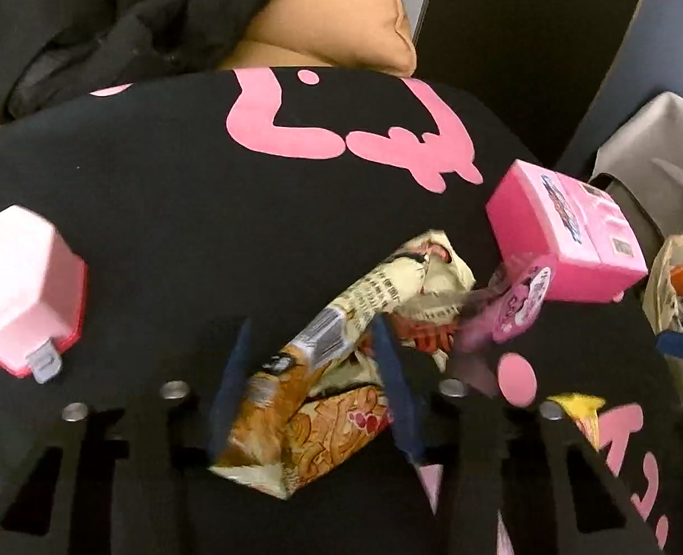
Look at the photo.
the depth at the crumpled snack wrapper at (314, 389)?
0.109 meters
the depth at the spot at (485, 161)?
0.253 meters
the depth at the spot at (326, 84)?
0.254 meters
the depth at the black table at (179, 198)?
0.160 meters
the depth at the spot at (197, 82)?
0.206 meters
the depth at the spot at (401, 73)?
0.303 meters
